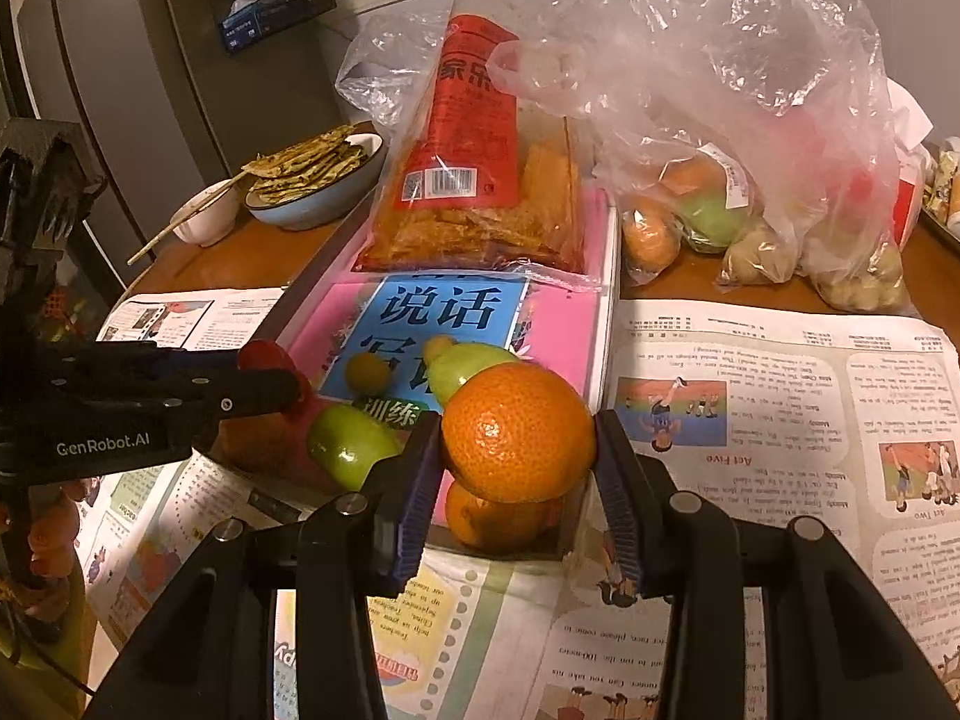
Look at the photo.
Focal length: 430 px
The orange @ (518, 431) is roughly 39mm across.
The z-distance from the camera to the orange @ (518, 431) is 102mm.
